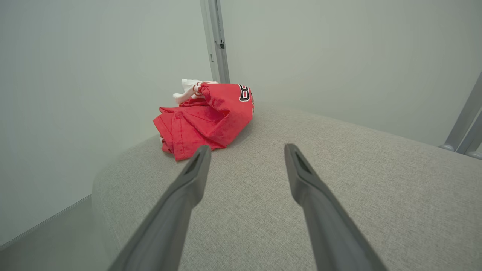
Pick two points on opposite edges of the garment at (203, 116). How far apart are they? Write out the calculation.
Physical size ≈ 20.4 cm
Opposite edges: (158, 130), (253, 103)
Apparent size = √((253 − 158)² + (130 − 103)²) = 99 px
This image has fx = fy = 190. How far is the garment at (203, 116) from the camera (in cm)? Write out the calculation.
Distance = focal length × physical size ÷ apparent size = 190 × 20.4 ÷ 99 = 39.2 cm
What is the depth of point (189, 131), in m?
0.368
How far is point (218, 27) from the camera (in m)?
0.924
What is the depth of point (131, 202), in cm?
30.1
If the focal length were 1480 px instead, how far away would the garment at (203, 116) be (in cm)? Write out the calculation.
Distance = focal length × physical size ÷ apparent size = 1480 × 20.4 ÷ 99 = 305.0 cm
